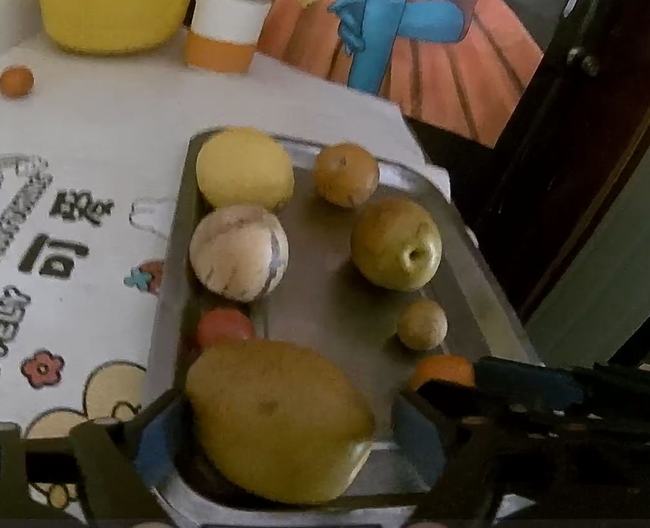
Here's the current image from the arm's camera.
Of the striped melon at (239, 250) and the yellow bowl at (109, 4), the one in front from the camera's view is the striped melon.
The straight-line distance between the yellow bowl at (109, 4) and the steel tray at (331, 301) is 36.4 centimetres.
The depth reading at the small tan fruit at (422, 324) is 23.5 centimetres.
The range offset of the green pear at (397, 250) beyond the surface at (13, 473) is 18.1 centimetres.
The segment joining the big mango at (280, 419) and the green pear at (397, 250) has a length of 13.8 centimetres.
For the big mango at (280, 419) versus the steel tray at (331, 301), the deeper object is the steel tray.
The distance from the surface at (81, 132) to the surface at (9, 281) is 16.5 centimetres.
